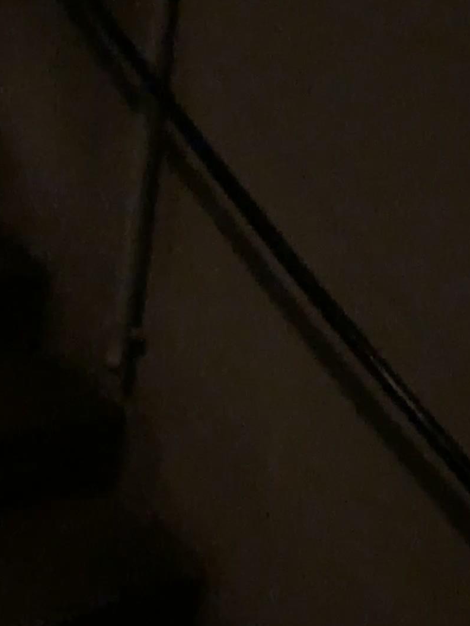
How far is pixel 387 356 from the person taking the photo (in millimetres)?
1300

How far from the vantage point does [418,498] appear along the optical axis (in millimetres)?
1279

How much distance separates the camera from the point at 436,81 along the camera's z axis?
1214 mm

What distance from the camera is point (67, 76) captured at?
6.16ft

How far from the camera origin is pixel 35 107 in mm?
1980

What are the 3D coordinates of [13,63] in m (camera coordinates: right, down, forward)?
(-0.47, -0.52, 2.02)

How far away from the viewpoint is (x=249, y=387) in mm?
1536

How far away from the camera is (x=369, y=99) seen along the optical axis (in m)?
1.30

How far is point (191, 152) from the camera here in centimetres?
161

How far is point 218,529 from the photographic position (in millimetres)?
1621

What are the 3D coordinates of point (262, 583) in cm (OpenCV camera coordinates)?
(5, 44, 153)

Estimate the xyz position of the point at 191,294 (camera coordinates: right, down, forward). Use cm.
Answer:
(-7, -3, 164)
